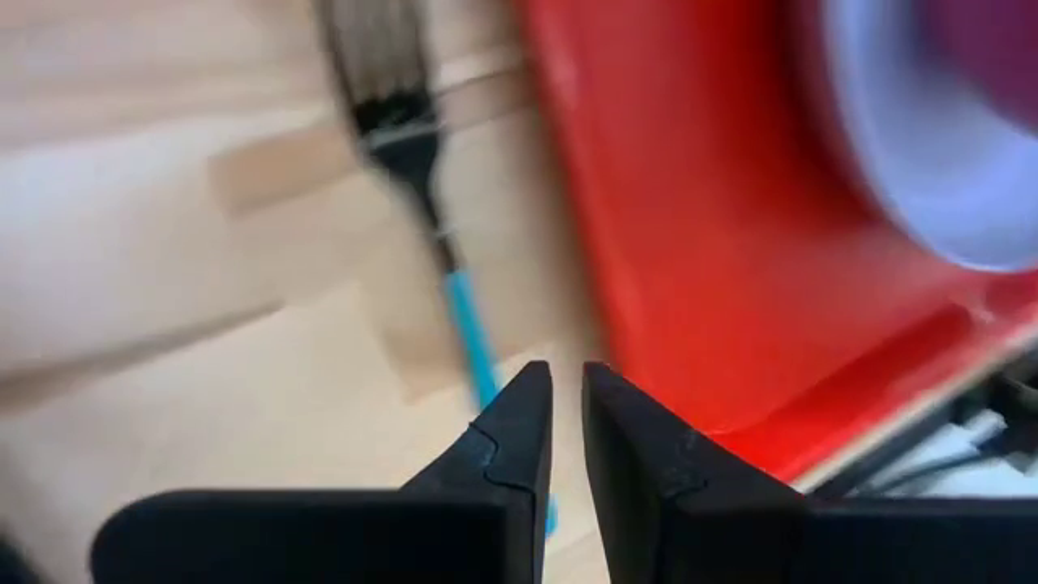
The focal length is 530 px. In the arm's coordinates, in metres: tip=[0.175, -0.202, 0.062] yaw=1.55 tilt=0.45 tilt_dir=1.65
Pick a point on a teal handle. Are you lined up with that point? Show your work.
Teal handle: at (459, 284)
Spot straight below the gripper: (459, 295)
Offset right in the picture ≈ 0.000 m
Offset up in the picture ≈ 0.003 m
Picture right, in the arm's axes = (cos(yaw), sin(yaw)) = (cos(1.55), sin(1.55)) = (0.021, 1.000)
Picture up, in the arm's axes = (-sin(yaw), cos(yaw)) = (-1.000, 0.021)
Move = offset right × picture right + offset up × picture up = 0.000 × (0.021, 1.000) + 0.003 × (-1.000, 0.021) = (-0.003, 0.000) m
New position = tip + move = (0.175, -0.202) + (-0.003, 0.000) = (0.172, -0.202) m
Distance to move = √((-0.003)² + 0.000²) = 0.003 m
Lined up (within 0.02 m)? 0.003 < 0.02, so yes
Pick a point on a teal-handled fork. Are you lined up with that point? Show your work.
Teal-handled fork: at (368, 26)
Spot straight below the gripper: (459, 295)
Offset right in the picture ≈ -0.022 m
Offset up in the picture ≈ 0.079 m
Picture right, in the arm's axes = (cos(yaw), sin(yaw)) = (cos(1.55), sin(1.55)) = (0.021, 1.000)
Picture up, in the arm's axes = (-sin(yaw), cos(yaw)) = (-1.000, 0.021)
Move = offset right × picture right + offset up × picture up = -0.022 × (0.021, 1.000) + 0.079 × (-1.000, 0.021) = (-0.079, -0.020) m
New position = tip + move = (0.175, -0.202) + (-0.079, -0.020) = (0.096, -0.222) m
Distance to move = √((-0.079)² + (-0.020)²) = 0.081 m
Lined up (within 0.02 m)? 0.081 ≥ 0.02, so no
